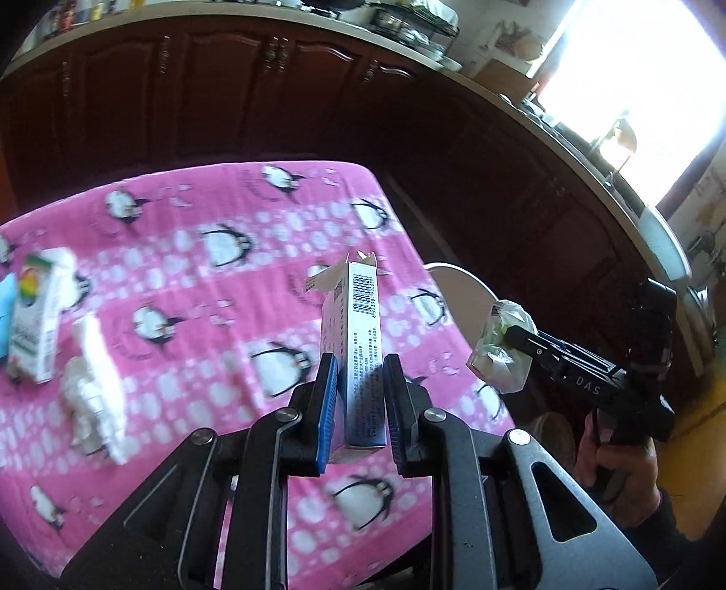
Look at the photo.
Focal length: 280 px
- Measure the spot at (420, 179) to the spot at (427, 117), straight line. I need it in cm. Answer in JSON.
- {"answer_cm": 34.7}
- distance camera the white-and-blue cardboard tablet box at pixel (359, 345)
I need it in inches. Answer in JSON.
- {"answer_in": 4.6}
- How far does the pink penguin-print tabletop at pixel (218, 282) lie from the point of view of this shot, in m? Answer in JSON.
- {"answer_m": 0.257}
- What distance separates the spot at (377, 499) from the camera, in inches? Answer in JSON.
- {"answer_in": 7.7}
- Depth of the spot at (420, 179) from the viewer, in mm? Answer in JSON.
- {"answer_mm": 1373}
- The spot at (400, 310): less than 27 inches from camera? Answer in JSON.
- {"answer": true}
